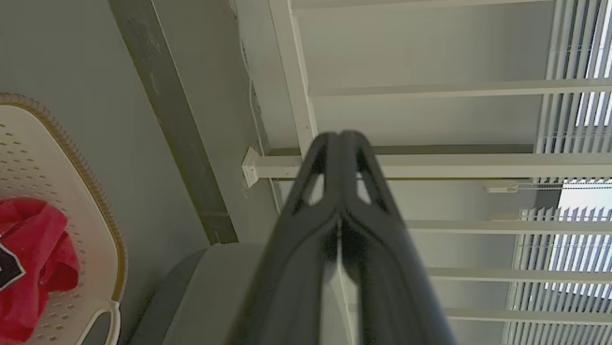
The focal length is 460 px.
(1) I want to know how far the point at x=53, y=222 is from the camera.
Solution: The camera is 47.4 cm from the point at x=53, y=222.
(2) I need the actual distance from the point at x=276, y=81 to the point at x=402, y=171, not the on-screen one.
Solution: Best guess: 40.3 cm.
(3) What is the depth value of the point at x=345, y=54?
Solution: I'd estimate 111.1 cm.
